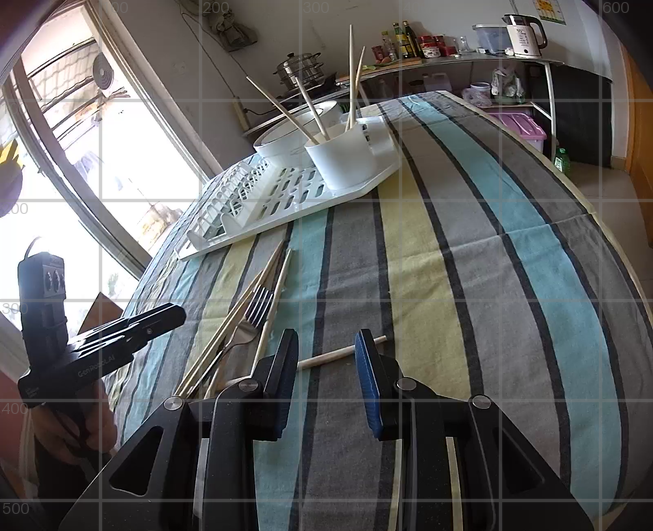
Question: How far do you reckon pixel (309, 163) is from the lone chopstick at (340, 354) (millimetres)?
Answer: 305

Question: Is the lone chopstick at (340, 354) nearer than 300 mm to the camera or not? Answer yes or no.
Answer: yes

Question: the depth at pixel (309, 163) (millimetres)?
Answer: 364

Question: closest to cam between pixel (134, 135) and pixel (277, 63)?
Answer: pixel (277, 63)

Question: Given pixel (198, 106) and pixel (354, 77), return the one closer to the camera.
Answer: pixel (354, 77)

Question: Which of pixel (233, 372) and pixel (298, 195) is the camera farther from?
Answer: pixel (298, 195)

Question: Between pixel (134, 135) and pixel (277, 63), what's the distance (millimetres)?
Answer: 1462

